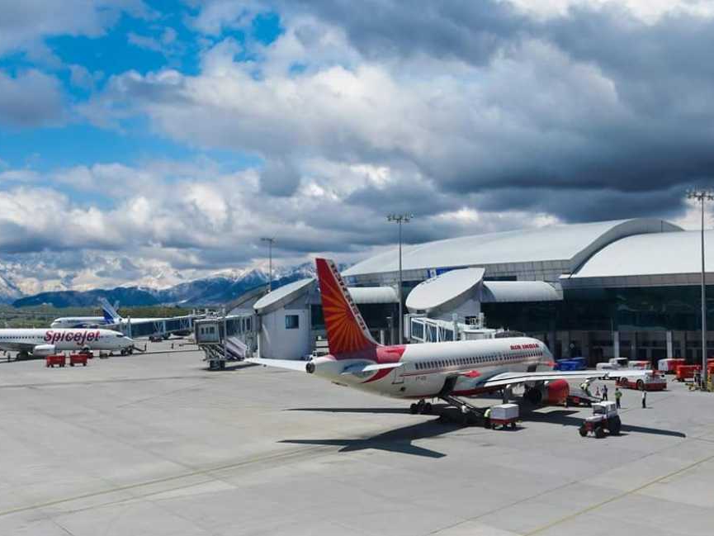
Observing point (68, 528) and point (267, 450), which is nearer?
point (68, 528)

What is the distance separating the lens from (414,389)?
42387mm

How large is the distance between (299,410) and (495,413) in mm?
14864

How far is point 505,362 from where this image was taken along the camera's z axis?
169ft

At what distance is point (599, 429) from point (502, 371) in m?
13.1

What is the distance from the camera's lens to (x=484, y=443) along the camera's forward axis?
121ft

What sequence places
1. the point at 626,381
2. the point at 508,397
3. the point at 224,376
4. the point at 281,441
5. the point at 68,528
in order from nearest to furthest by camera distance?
the point at 68,528 → the point at 281,441 → the point at 508,397 → the point at 626,381 → the point at 224,376

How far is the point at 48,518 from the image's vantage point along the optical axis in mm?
23906

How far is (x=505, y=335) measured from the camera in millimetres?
71995

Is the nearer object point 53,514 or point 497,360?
point 53,514

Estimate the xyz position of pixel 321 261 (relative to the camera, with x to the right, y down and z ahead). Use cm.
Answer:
(-197, -36, 3825)

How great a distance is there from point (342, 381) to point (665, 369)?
51545 mm

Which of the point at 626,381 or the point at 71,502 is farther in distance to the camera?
the point at 626,381

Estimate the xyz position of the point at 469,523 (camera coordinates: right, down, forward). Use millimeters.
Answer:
(3730, 8482, 23012)

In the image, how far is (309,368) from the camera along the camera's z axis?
3699 cm

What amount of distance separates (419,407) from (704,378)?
30492mm

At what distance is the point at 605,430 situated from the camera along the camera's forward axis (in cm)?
3909

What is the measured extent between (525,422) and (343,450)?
14.3 meters

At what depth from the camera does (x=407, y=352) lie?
42.2 m

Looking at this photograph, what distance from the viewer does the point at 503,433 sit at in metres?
39.9

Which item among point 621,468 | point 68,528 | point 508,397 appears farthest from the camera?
point 508,397

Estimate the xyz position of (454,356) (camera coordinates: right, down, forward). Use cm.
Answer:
(640, 582, 4551)

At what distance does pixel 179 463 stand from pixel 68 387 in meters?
37.9
